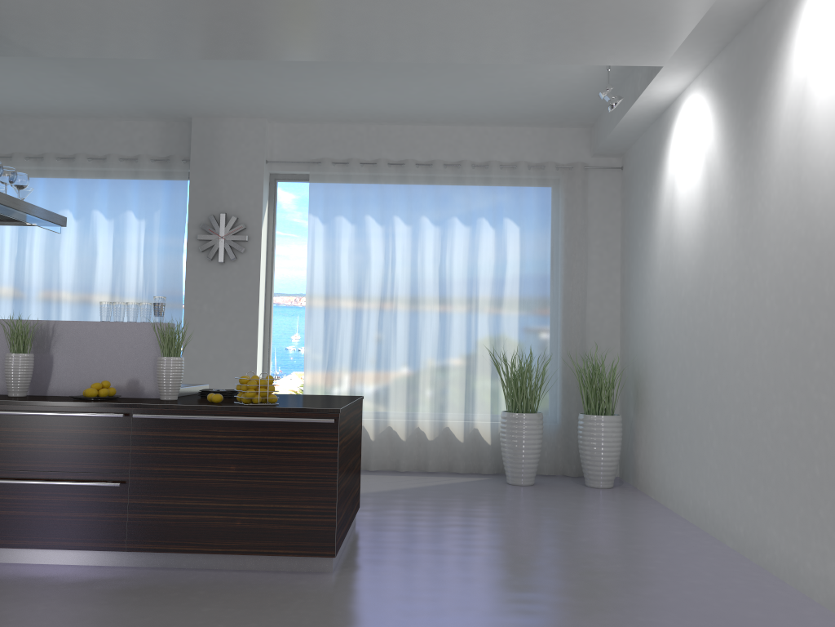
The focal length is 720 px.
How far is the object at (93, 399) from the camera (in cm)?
405.7
